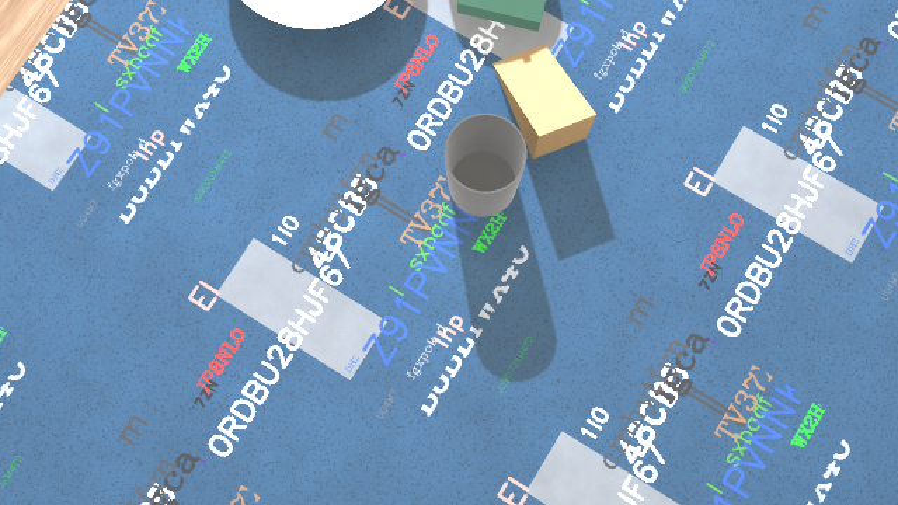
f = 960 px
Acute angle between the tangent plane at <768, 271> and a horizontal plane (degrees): 0
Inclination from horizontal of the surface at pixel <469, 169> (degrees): 0
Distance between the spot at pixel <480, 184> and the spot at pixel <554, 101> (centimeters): 8.1
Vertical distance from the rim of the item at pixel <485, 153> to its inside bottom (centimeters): 7.9
